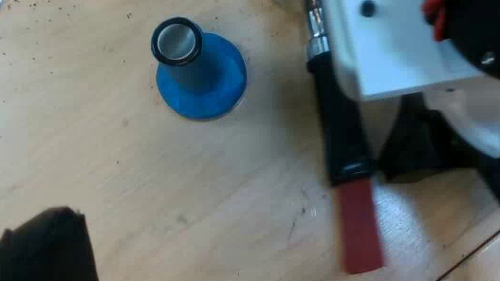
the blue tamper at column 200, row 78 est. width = 4.8 cm
